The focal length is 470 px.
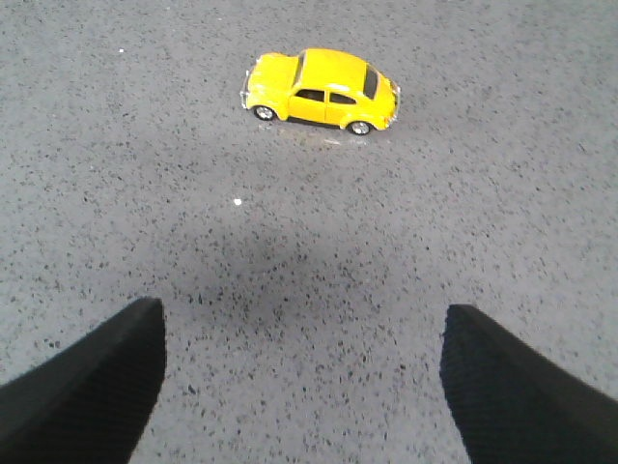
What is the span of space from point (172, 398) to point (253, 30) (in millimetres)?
278

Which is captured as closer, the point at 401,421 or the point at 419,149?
the point at 401,421

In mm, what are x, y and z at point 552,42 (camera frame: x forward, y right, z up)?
(379, 195, 141)

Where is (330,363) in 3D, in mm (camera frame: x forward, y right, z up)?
(268, 14, -80)

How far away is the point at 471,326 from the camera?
0.333 feet

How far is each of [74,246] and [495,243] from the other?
264mm

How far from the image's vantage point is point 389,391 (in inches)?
10.34

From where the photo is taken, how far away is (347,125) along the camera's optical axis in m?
0.333

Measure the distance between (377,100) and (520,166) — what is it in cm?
10.9

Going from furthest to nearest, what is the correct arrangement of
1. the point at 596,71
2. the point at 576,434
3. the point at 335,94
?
the point at 596,71 → the point at 335,94 → the point at 576,434

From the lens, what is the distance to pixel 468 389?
10.3cm

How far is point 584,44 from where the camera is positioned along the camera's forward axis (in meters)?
0.378

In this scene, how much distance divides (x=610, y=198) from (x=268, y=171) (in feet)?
0.749

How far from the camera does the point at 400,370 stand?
0.878 feet

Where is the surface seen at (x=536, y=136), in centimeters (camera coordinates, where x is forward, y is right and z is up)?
(33.9, 16.3, 5.9)

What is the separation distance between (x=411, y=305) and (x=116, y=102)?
0.819 ft

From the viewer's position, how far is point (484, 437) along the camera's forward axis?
0.096m

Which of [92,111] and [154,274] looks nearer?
[154,274]

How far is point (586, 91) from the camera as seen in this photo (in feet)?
1.173

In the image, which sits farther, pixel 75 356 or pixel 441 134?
pixel 441 134

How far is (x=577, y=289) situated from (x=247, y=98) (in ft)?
0.803

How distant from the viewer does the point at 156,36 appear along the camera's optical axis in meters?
0.375

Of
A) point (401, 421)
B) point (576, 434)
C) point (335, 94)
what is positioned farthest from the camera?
point (335, 94)
